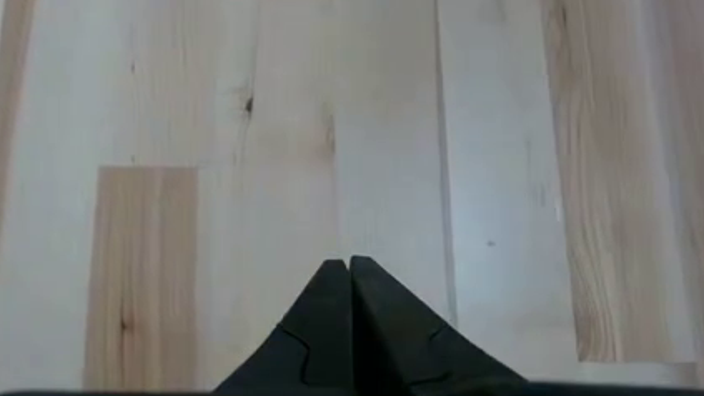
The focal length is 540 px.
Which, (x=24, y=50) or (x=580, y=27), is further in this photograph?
(x=580, y=27)

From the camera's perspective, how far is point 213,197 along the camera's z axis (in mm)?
199

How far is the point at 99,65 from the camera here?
20.4 centimetres

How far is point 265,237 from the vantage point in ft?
0.651

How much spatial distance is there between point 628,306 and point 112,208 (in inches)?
7.70

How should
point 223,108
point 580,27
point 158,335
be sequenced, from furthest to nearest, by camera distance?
point 580,27 > point 223,108 > point 158,335

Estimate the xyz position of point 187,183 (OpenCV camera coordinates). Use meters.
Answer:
(-0.062, -0.005, 0.199)

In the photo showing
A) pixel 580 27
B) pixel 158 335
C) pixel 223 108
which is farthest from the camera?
pixel 580 27

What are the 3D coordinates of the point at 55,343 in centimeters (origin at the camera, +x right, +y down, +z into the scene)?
(-10.5, 5.2, 18.0)

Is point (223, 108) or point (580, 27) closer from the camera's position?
point (223, 108)

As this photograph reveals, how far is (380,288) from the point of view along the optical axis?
0.091 metres

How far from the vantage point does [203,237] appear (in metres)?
0.195

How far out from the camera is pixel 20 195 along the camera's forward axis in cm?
18.9

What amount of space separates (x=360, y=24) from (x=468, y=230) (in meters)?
0.094

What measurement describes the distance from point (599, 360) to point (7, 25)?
262 millimetres

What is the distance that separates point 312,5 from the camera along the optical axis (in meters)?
0.221

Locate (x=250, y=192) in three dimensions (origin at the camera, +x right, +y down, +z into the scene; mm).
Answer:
(-39, -2, 201)

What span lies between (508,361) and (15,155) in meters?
0.199

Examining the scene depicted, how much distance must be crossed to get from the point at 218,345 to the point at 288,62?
0.112m

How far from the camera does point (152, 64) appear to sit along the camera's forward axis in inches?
8.15

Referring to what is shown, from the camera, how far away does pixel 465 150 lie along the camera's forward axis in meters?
0.216

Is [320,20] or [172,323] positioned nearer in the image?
[172,323]

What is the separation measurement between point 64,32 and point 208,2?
6.0 centimetres
